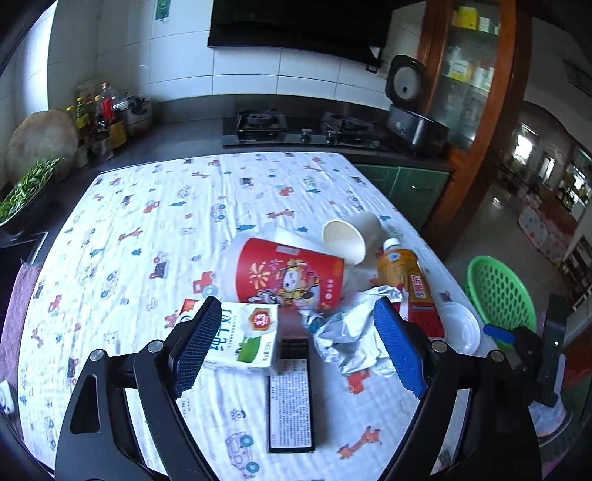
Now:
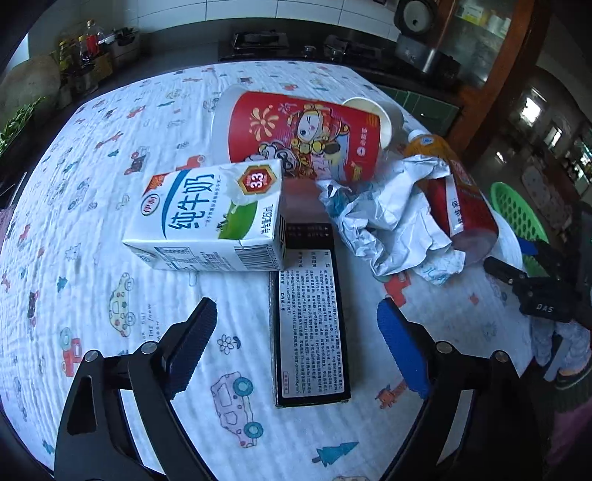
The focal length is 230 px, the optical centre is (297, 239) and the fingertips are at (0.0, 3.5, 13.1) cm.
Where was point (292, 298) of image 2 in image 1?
[279, 390]
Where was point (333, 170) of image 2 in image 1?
[310, 306]
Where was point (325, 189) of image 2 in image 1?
[305, 317]
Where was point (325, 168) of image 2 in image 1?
[303, 306]
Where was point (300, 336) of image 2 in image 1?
[283, 413]
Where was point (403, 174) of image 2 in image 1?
[363, 304]
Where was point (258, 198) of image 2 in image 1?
[261, 334]
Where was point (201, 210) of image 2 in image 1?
[224, 337]
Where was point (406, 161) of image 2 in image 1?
[366, 294]
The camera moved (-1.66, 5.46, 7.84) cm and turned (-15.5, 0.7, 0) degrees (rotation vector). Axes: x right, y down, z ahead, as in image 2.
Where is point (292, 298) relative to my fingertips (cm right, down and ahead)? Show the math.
Match in image 1: (279, 390)
Lens distortion: too large to triangulate
Estimated depth ~ 13.8 cm
Right of the camera = (x - centre x) * depth / focal length = (292 - 297) * 13.8 / 230 = -0.3 cm
Down from the camera = (y - centre y) * depth / focal length = (298 - 239) * 13.8 / 230 = 3.5 cm
From the fingertips = (right, down, depth) - fingertips = (-0.3, 3.5, 13.8) - (0.0, 3.5, 13.1) = (-0.3, 0.0, 0.7) cm
Between the fingers? maybe
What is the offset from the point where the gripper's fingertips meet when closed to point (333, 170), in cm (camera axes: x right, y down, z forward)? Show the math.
Match in image 1: (310, 306)
Lens distortion: too large to triangulate
Estimated depth ~ 15.5 cm
Right of the camera ~ 2.5 cm
Down from the camera ~ -4.8 cm
From the fingertips = (right, down, depth) - fingertips = (2.5, -4.8, 15.5) - (0.0, 3.5, 13.1) = (2.5, -8.3, 2.4) cm
Between the fingers? no
